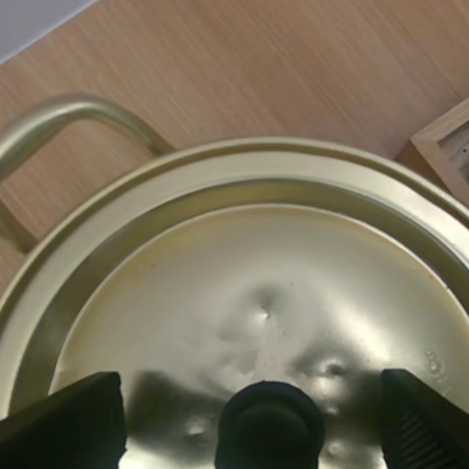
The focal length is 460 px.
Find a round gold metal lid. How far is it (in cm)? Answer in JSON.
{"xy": [308, 264], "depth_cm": 13.5}
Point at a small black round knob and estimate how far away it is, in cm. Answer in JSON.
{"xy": [271, 428], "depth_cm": 10.1}
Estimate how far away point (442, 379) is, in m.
0.131
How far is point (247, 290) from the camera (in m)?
0.132
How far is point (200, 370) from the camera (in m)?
0.127
